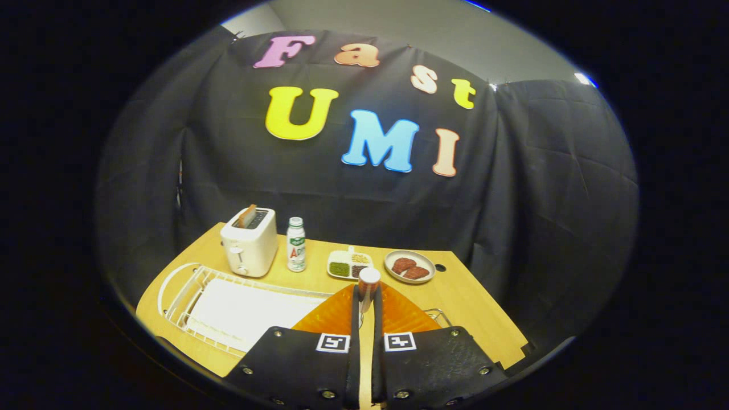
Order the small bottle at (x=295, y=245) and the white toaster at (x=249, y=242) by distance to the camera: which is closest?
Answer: the white toaster
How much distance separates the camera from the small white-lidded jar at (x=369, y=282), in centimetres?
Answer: around 11.3 cm
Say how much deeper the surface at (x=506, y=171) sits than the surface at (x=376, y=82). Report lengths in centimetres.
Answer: around 16.1 cm
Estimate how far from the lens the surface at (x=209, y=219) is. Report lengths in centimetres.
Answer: around 68.2 cm
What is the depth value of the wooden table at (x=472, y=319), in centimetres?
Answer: around 37.0 cm
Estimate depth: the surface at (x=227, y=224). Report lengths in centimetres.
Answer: around 39.6 cm
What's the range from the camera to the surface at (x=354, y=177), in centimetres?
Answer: around 83.4 cm
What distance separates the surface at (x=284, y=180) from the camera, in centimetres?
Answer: around 75.2 cm
